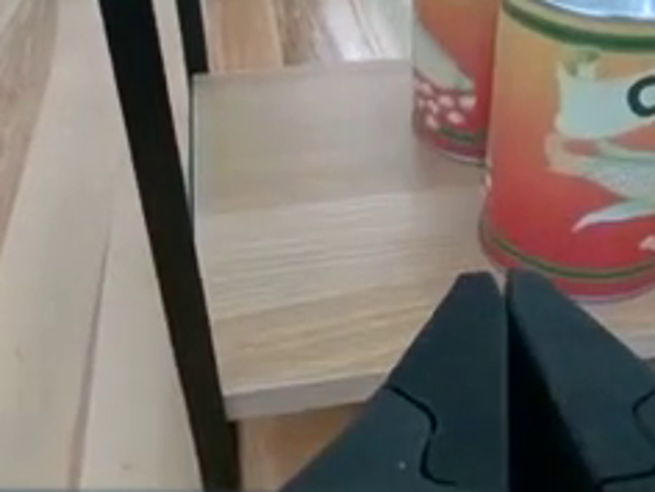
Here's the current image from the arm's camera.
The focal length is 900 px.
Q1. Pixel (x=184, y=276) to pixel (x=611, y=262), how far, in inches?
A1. roughly 5 in

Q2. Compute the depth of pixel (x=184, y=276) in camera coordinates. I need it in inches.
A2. roughly 9 in

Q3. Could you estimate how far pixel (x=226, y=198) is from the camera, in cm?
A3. roughly 34 cm

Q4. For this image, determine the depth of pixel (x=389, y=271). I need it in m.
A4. roughly 0.31 m

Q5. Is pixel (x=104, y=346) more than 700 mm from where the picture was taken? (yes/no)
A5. no

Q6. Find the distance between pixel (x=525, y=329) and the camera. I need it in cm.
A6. roughly 9 cm

